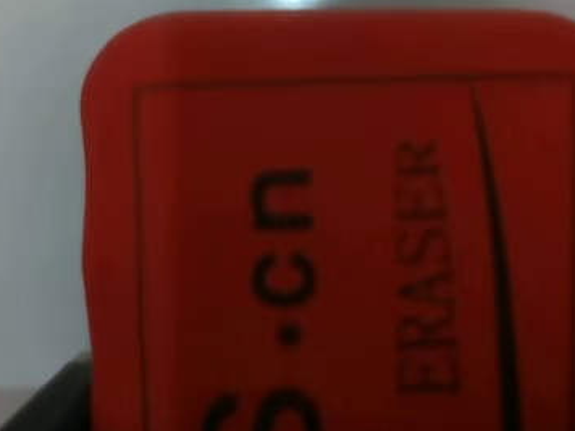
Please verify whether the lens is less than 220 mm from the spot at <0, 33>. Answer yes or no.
yes
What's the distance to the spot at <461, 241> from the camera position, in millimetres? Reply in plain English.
From the lens, the spot at <461, 241> is about 91 mm away.
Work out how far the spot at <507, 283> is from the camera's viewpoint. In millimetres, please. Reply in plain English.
The camera sees the spot at <507, 283> at a depth of 92 mm.
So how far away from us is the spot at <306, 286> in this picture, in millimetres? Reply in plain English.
Measured from the camera, the spot at <306, 286> is 92 mm away.
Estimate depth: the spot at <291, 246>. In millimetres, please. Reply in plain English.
From where the picture was taken, the spot at <291, 246> is about 91 mm away.
